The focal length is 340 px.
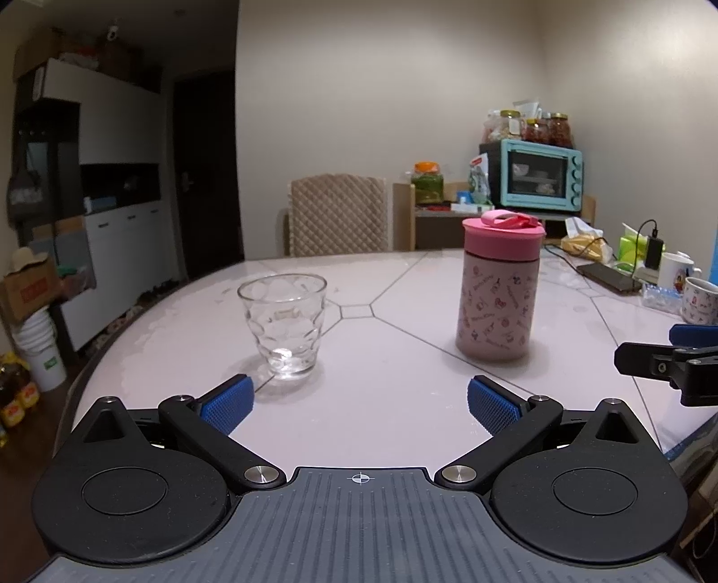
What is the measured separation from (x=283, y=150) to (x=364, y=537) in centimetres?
156.7

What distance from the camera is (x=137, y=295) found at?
7.344 feet

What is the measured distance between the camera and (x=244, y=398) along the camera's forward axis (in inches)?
4.97

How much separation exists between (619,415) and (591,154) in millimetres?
1584

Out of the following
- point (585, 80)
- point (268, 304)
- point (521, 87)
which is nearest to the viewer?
point (268, 304)

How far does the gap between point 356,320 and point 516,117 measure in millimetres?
1248

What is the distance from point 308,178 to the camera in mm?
1326

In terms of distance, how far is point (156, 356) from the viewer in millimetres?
352

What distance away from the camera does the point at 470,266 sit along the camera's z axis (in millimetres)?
323

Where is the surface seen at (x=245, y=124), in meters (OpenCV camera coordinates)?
(-0.528, -0.791, 1.351)

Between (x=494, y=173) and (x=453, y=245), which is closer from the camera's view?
(x=494, y=173)

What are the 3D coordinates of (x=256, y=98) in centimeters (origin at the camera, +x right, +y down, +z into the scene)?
(-47.6, -91.0, 131.3)

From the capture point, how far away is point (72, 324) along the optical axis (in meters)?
1.456

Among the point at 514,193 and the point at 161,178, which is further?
the point at 161,178

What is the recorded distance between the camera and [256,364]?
0.342m

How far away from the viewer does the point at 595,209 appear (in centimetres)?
118.8

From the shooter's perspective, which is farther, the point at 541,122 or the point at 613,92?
the point at 541,122

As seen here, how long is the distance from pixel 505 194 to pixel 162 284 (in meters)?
2.746

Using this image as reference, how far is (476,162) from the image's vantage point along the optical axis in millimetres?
1313

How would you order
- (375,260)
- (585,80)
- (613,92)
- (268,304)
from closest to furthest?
(268,304) < (375,260) < (613,92) < (585,80)

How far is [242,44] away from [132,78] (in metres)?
1.481

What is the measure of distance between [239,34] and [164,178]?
6.258 feet

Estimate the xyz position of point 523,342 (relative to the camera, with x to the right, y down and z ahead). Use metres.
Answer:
(0.172, 0.050, 0.324)
